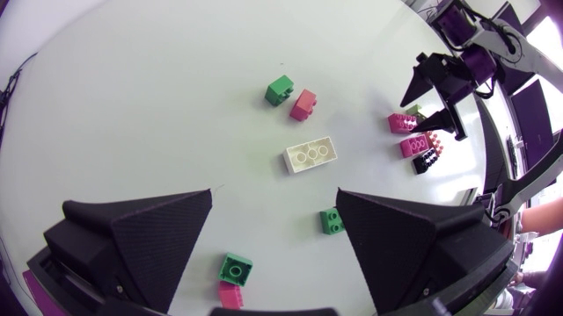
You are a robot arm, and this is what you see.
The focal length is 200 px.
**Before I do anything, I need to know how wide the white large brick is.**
3.3 cm wide.

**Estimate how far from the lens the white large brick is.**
Roughly 25.5 cm.

